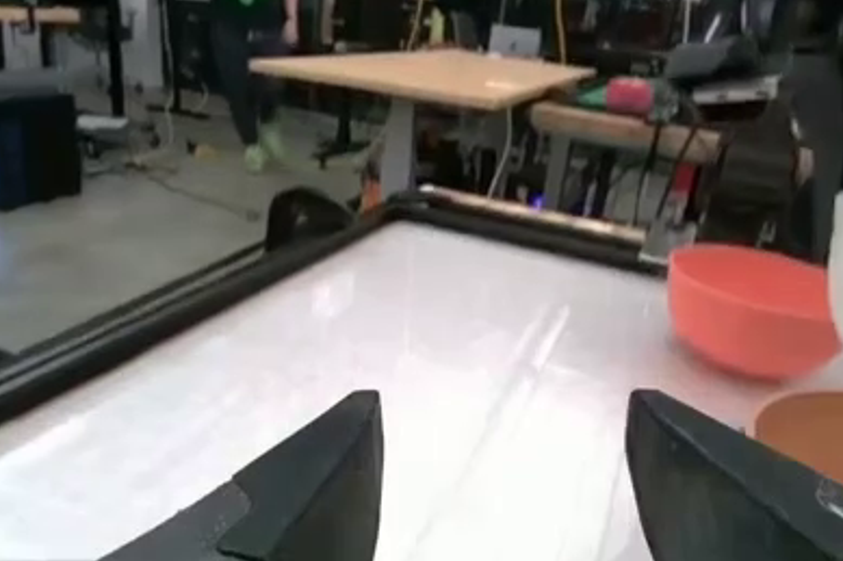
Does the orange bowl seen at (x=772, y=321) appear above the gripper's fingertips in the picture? yes
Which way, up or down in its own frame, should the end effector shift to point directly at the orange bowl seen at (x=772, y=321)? down
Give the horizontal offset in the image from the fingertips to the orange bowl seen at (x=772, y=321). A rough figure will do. right 0.22 m
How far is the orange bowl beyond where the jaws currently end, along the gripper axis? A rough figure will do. 0.35 m
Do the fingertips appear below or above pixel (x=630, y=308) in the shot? below
